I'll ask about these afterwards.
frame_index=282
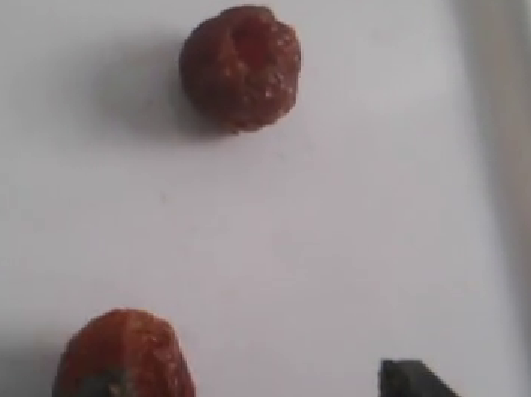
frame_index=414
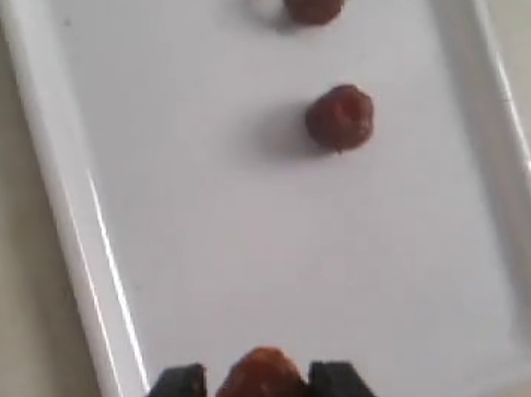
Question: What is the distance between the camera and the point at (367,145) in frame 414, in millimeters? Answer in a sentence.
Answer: I'd say 306 mm.

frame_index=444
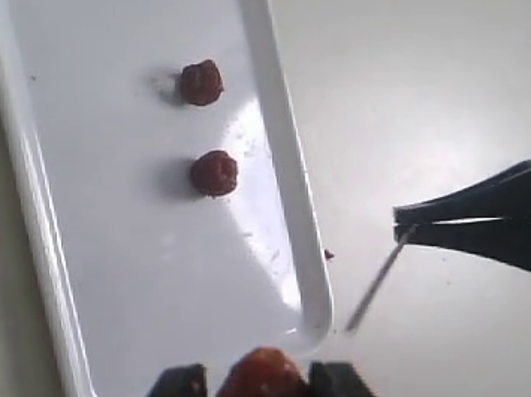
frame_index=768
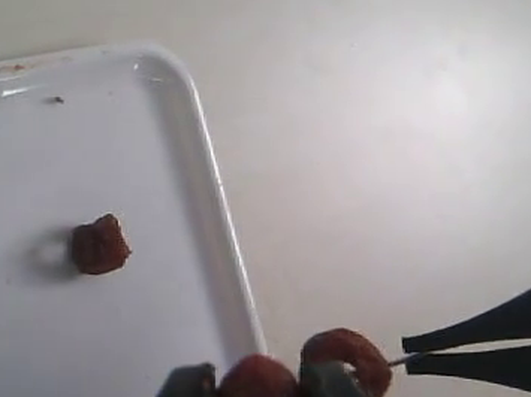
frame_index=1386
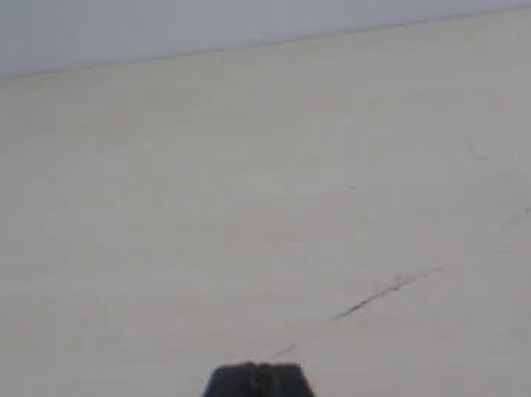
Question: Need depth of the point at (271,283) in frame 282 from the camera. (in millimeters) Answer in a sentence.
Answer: The camera is 166 mm from the point at (271,283) in frame 282.

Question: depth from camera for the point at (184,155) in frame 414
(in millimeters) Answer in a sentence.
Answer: That's 283 mm.

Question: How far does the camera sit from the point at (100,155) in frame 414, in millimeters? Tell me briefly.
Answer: 273 mm.

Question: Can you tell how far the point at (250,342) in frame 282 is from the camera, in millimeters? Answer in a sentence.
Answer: I'd say 162 mm.

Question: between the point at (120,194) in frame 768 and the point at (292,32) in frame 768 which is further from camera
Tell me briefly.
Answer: The point at (292,32) in frame 768.

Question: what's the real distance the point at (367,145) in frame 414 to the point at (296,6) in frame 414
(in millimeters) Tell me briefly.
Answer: Roughly 63 mm in a straight line.

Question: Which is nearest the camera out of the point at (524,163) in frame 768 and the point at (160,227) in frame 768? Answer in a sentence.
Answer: The closer one is the point at (160,227) in frame 768.

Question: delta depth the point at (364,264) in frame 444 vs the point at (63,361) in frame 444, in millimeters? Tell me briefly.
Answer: Close to 178 mm.

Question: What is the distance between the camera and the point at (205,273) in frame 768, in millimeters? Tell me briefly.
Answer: Around 370 mm.

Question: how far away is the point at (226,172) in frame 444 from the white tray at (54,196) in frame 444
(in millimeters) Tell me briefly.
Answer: Somewhere around 98 mm.

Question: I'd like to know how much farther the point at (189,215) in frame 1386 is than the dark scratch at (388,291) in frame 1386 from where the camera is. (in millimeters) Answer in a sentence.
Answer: The point at (189,215) in frame 1386 sits 83 mm further back.

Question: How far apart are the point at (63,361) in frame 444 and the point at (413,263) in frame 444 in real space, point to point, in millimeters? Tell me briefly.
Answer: About 303 mm, straight-line.

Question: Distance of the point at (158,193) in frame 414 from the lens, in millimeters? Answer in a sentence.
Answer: The depth is 277 mm.

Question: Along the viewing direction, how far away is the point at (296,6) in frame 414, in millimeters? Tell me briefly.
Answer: 294 mm from the camera.

